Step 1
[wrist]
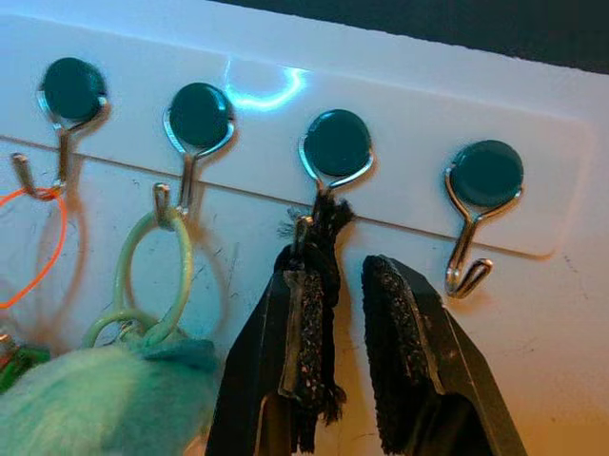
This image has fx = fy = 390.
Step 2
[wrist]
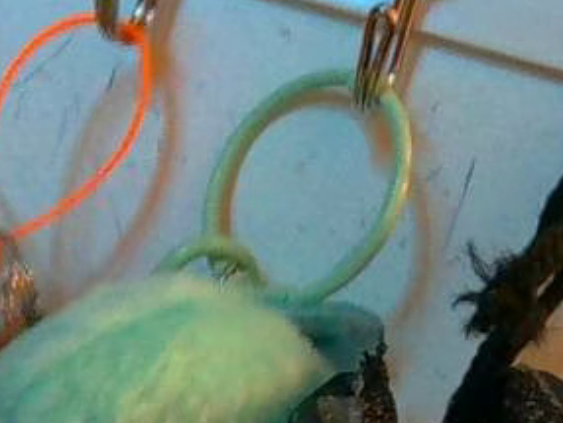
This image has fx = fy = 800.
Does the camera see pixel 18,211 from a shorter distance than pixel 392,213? No
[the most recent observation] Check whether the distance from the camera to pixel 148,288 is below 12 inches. Yes
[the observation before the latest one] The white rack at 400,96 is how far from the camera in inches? 4
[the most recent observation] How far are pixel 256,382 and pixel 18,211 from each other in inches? 3
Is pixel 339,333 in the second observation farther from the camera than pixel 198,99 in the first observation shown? Yes
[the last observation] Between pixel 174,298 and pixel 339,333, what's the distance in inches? 1
